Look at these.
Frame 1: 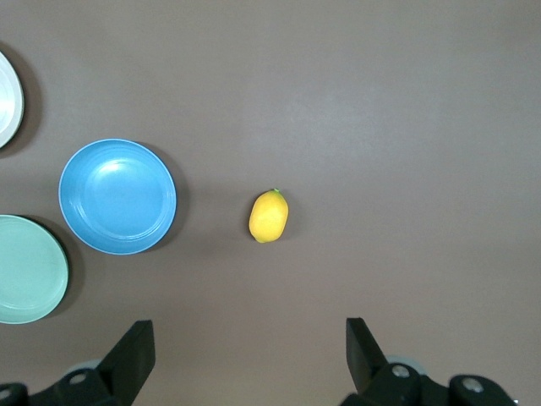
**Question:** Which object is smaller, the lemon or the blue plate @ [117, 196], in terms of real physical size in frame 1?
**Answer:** the lemon

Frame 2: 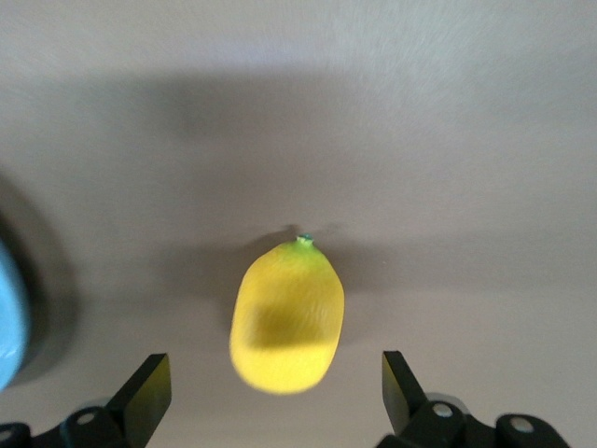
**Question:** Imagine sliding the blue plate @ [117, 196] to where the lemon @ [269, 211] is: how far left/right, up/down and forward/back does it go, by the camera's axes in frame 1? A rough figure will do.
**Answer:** 27 cm to the right, then 3 cm down, then 5 cm back

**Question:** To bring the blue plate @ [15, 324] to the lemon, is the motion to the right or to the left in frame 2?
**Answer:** right

